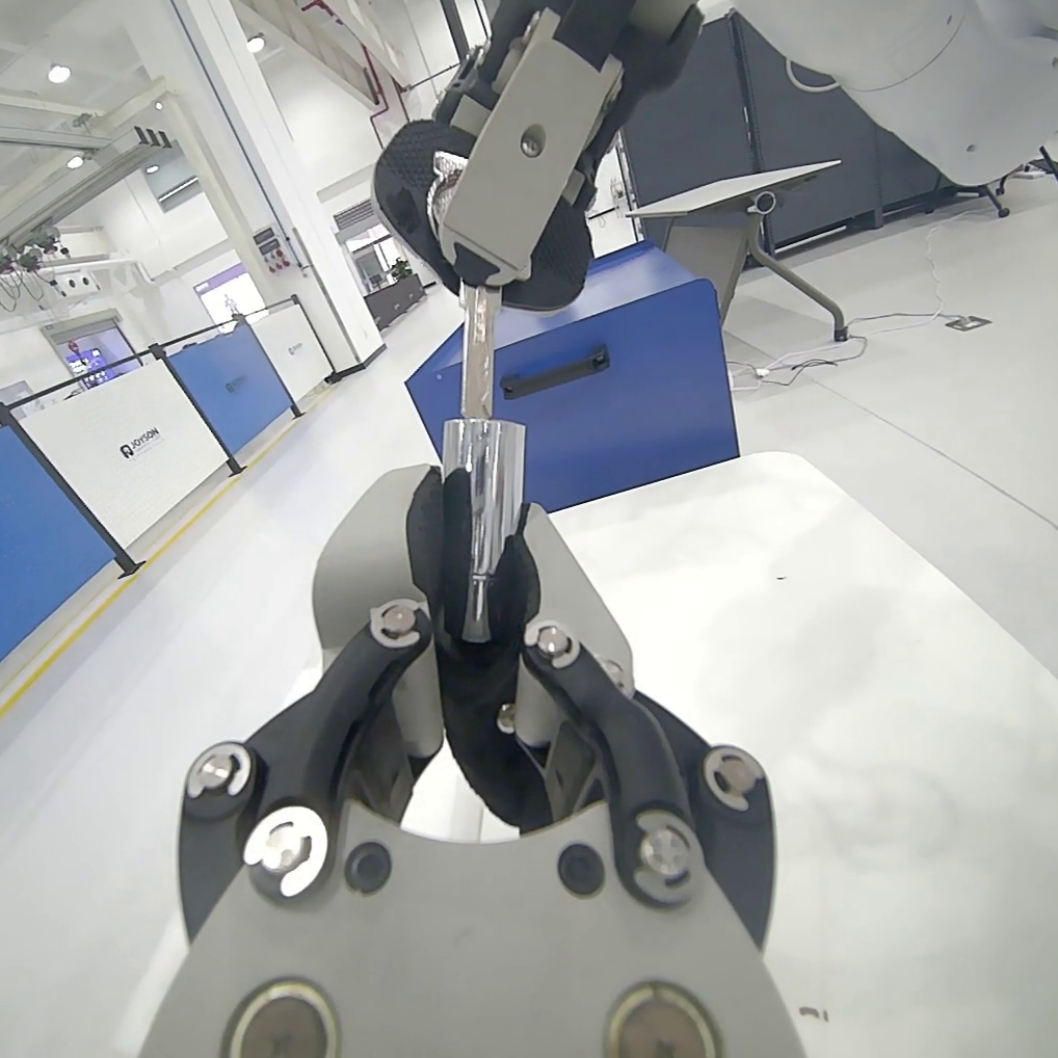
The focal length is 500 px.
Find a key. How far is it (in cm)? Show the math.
Location: (476, 351)
Opposite edges: (478, 418), (481, 287)
Span in pixels = sqrt((481 - 478)^2 + (418 - 287)^2) = 131 px
True span ≈ 3.1 cm
Distance from the camera = focal length * true span / span in pixels = 500 * 3.1 / 131 = 11.8 cm
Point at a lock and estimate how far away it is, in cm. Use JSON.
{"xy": [480, 501], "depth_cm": 11.6}
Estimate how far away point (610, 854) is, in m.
0.061
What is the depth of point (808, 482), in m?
0.524
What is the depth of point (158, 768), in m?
1.443
